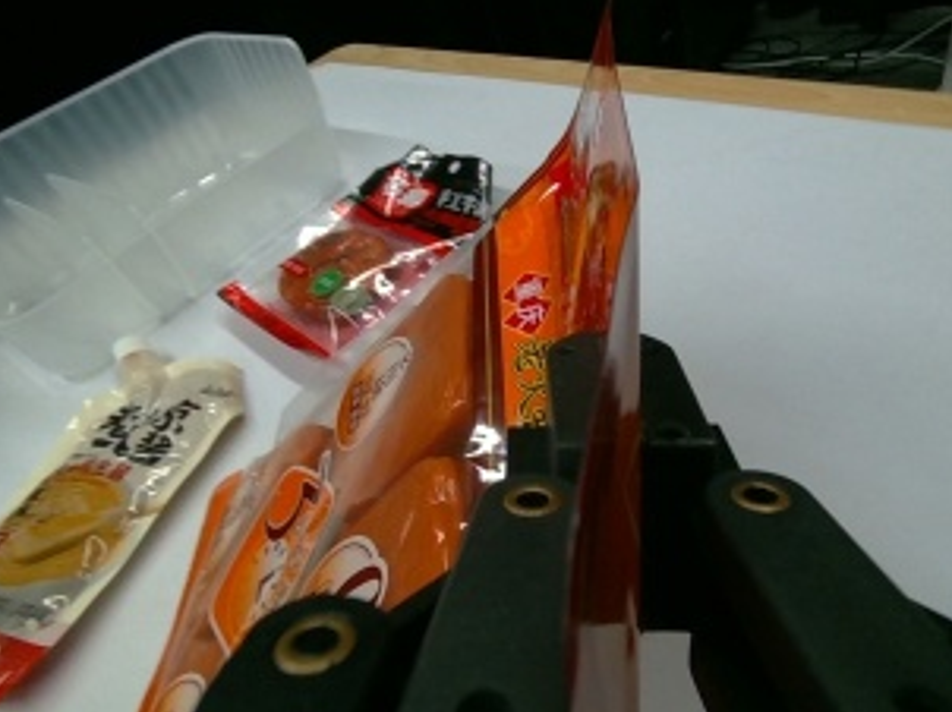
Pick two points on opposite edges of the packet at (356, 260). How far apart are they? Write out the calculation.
Actual size ≈ 14.9 cm
Edges: (266, 330), (486, 161)
Apparent size = √((486 - 266)² + (330 - 161)²) = 277 px
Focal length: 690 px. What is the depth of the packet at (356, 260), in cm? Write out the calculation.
Depth = focal length · actual size / apparent size = 690 · 14.9 / 277 = 37.1 cm
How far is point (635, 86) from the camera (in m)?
0.497
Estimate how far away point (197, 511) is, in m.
0.285
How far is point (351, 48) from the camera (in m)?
0.737
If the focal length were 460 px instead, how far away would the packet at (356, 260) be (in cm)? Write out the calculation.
Depth = focal length · actual size / apparent size = 460 · 14.9 / 277 = 24.7 cm
